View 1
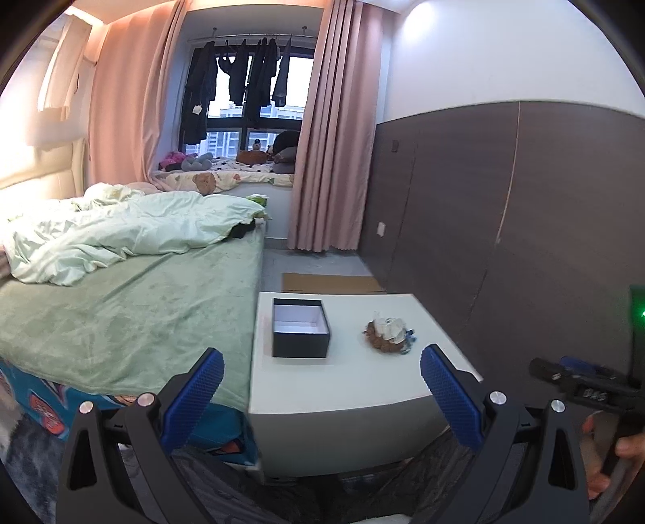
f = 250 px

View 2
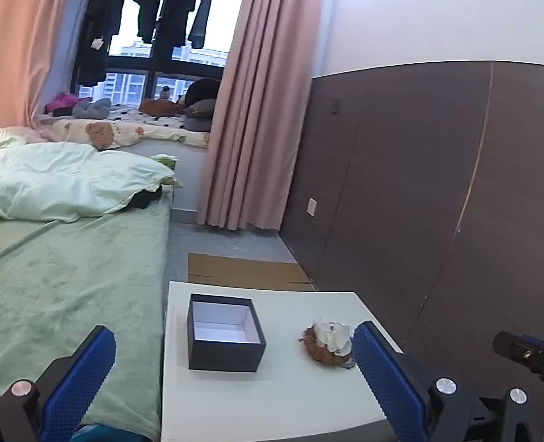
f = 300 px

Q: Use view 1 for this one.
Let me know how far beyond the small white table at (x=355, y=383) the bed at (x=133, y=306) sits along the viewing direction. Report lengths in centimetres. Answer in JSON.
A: {"result_cm": 7.6}
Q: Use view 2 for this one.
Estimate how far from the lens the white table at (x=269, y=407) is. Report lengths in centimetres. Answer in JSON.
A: {"result_cm": 34.8}
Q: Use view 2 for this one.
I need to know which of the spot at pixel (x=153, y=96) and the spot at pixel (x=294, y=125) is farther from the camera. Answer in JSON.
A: {"result": "spot at pixel (x=153, y=96)"}
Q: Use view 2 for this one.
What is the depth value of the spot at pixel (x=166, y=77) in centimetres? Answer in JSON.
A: {"result_cm": 252.4}
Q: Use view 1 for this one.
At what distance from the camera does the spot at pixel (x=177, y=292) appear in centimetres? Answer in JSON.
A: {"result_cm": 57.6}
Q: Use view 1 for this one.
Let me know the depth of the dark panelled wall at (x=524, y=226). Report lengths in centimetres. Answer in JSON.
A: {"result_cm": 60.4}
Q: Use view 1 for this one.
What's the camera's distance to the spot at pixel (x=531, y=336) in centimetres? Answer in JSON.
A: {"result_cm": 55.8}
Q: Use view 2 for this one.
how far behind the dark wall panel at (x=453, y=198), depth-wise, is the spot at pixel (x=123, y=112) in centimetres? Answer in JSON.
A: {"result_cm": 135.1}
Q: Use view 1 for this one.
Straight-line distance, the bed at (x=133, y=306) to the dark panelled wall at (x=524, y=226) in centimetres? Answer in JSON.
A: {"result_cm": 116.4}
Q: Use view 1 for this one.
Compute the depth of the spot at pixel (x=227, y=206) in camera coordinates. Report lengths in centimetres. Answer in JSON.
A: {"result_cm": 102.4}
